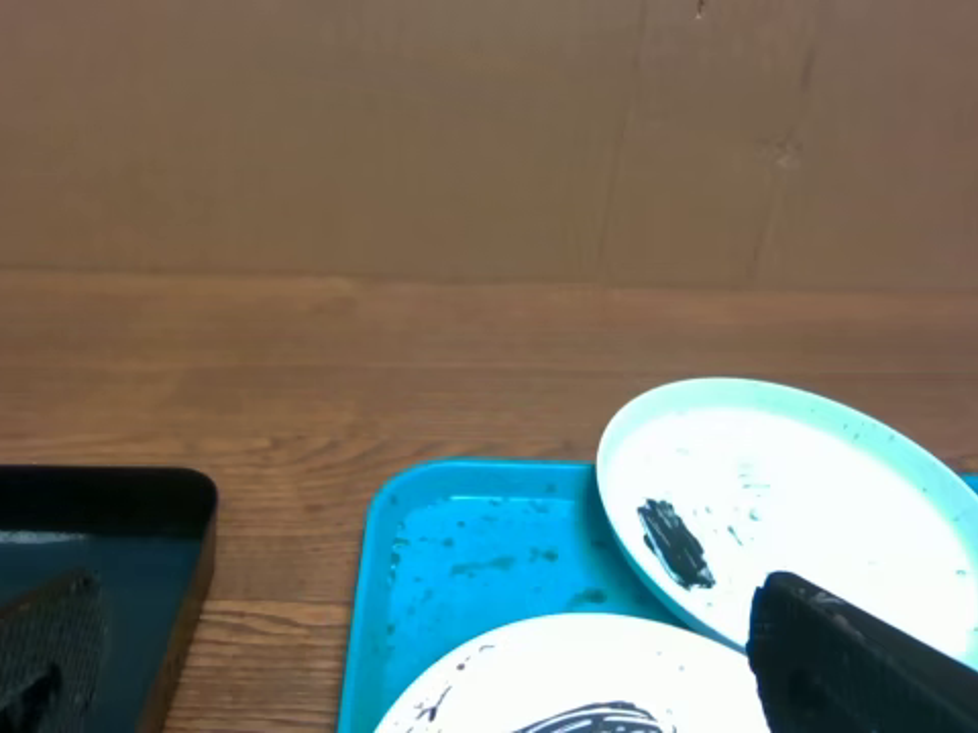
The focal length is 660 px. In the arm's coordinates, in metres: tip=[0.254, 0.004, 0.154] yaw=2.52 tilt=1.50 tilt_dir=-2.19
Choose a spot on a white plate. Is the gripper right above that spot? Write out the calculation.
White plate: at (761, 471)
Going straight down, the gripper lands: below the picture
Error right in the picture ≈ 0.185 m
Error up in the picture ≈ 0.215 m
Picture right, in the arm's axes = (cos(yaw), sin(yaw)) = (cos(2.52), sin(2.52)) = (-0.813, 0.582)
Picture up, in the arm's axes = (-sin(yaw), cos(yaw)) = (-0.582, -0.813)
Move = error right × picture right + error up × picture up = 0.185 × (-0.813, 0.582) + 0.215 × (-0.582, -0.813) = (-0.276, -0.067) m
New position = tip + move = (0.254, 0.004) + (-0.276, -0.067) = (-0.022, -0.063) m
Distance to move = √((-0.276)² + (-0.067)²) = 0.284 m
Lined up (within 0.02 m)? 0.284 ≥ 0.02, so no
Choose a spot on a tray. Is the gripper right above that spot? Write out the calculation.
Tray: at (494, 552)
Going straight down, the gripper lands: below the picture
Error right in the picture ≈ 0.038 m
Error up in the picture ≈ 0.168 m
Picture right, in the arm's axes = (cos(yaw), sin(yaw)) = (cos(2.52), sin(2.52)) = (-0.813, 0.582)
Picture up, in the arm's axes = (-sin(yaw), cos(yaw)) = (-0.582, -0.813)
Move = error right × picture right + error up × picture up = 0.038 × (-0.813, 0.582) + 0.168 × (-0.582, -0.813) = (-0.129, -0.114) m
New position = tip + move = (0.254, 0.004) + (-0.129, -0.114) = (0.125, -0.110) m
Distance to move = √((-0.129)² + (-0.114)²) = 0.172 m
Lined up (within 0.02 m)? 0.172 ≥ 0.02, so no
